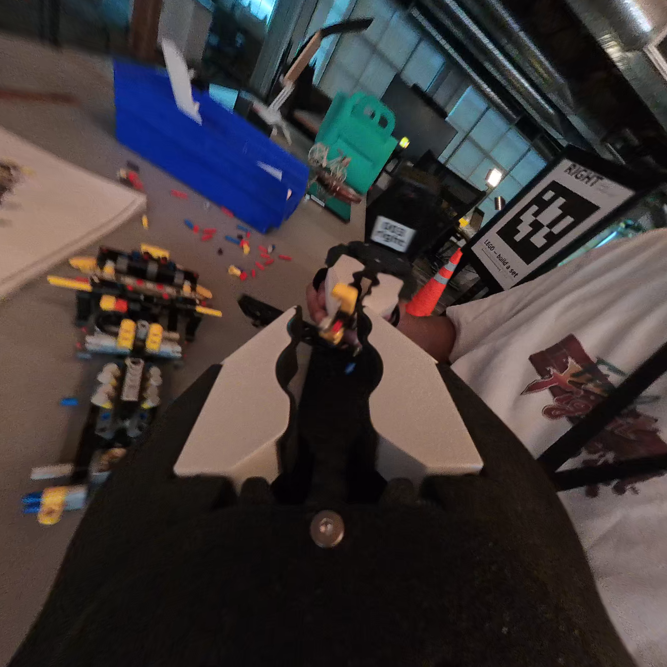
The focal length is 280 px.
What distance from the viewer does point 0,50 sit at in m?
0.434

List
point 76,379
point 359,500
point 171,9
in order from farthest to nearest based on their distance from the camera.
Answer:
point 171,9 > point 359,500 > point 76,379

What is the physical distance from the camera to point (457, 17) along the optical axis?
4344 millimetres

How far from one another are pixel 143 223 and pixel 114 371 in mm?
250

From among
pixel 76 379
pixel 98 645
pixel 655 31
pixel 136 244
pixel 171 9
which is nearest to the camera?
pixel 98 645

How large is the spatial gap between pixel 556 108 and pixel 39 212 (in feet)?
23.413

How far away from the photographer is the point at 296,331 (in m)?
0.119

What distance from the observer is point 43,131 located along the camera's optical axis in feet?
1.201

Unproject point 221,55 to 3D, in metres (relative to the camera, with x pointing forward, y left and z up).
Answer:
(4.919, 1.975, 4.888)

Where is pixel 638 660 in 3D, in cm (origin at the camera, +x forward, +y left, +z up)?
(19.0, -20.6, -22.2)

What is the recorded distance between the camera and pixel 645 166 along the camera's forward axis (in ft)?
14.097

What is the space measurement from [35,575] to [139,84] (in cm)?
55.1

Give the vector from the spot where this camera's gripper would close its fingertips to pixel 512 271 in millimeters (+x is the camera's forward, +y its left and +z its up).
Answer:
(510, -424, 132)

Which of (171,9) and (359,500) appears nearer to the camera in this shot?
(359,500)

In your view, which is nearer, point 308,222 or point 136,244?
point 136,244

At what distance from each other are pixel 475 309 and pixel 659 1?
3.975m

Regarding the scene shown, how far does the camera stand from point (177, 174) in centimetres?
47.1

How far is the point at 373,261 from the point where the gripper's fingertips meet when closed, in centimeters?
14.0

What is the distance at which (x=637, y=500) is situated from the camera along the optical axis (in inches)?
8.85

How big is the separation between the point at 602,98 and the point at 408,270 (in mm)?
6479

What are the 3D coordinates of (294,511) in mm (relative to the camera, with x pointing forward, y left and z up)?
(52, 7, -33)

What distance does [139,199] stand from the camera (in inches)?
14.43

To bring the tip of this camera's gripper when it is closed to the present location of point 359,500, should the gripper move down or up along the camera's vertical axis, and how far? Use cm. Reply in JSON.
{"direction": "down", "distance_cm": 16.1}

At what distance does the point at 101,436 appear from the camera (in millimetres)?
178

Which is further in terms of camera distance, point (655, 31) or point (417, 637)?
point (655, 31)

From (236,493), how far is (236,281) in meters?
0.356

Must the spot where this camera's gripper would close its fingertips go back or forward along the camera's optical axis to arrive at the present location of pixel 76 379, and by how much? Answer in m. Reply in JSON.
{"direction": "forward", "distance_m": 0.054}
